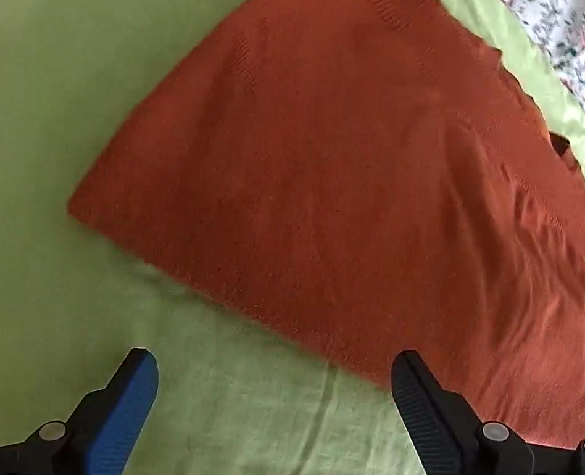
Is pixel (x=63, y=469) at a shallower depth than pixel (x=87, y=277)?
Yep
How far apart, point to point, are pixel (x=99, y=274) and pixel (x=63, y=469)?
Just about 2.6 inches.
Tell me the distance between pixel (x=104, y=160) and pixel (x=210, y=348).
It comes to 2.9 inches.
Find the distance between pixel (x=238, y=329) and pixel (x=87, y=277).
I'd say 2.1 inches.
